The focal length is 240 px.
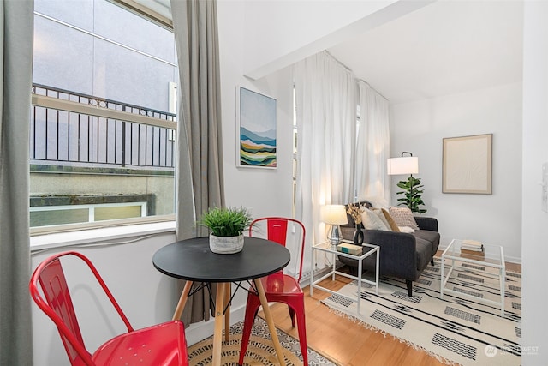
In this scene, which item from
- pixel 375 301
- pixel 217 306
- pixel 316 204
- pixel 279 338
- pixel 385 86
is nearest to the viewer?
pixel 217 306

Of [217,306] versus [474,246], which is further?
[474,246]

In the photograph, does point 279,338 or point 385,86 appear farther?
point 385,86

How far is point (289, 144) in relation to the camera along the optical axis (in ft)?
8.29

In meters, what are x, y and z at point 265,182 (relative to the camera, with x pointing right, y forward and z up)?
(-0.09, 2.27, 0.01)

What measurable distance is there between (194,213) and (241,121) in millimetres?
879

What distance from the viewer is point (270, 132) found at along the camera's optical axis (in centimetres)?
229

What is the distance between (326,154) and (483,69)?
2554 millimetres

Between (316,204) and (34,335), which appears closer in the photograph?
(34,335)

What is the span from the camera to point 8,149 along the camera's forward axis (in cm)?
108

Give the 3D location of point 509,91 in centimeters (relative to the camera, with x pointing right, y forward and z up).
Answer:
(366, 369, 142)

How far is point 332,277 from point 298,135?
1.76m

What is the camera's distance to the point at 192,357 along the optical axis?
5.28 ft

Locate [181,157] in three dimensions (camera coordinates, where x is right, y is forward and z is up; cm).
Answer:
(-63, 162, 17)

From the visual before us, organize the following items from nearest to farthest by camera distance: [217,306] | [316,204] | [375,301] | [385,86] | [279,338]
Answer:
1. [217,306]
2. [279,338]
3. [375,301]
4. [316,204]
5. [385,86]

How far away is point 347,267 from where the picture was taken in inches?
125

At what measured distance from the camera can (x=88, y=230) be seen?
1487 millimetres

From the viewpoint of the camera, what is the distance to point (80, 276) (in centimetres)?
129

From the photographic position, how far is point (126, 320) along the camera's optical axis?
1158mm

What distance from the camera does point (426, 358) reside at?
1.62 metres

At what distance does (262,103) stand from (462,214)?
4.05 metres

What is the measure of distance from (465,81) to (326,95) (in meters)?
2.43

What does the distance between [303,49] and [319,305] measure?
223 cm
